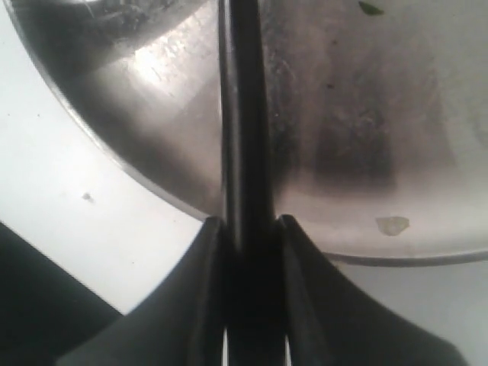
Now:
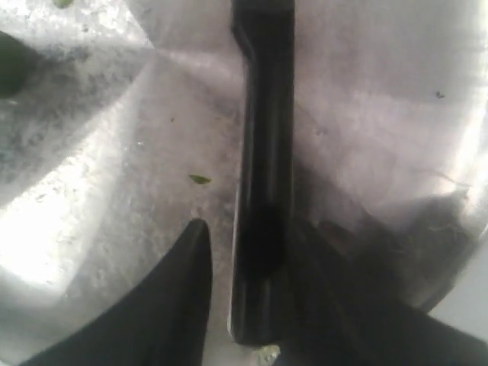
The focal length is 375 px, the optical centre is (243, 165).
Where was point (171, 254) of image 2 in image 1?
on the gripper
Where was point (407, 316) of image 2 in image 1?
on the gripper
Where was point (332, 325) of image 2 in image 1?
on the gripper
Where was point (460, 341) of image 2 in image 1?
on the gripper
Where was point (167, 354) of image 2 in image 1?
on the gripper
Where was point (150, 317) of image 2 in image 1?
on the gripper
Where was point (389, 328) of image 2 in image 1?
on the gripper
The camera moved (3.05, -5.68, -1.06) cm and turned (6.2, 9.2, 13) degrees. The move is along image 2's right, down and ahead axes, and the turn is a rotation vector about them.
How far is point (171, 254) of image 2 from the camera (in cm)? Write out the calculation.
Same point in image 1: it moves with the camera, so can't triangulate
Depth ≈ 10.4 cm
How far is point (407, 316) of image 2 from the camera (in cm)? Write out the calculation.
Same point in image 1: it moves with the camera, so can't triangulate
Depth ≈ 7.2 cm
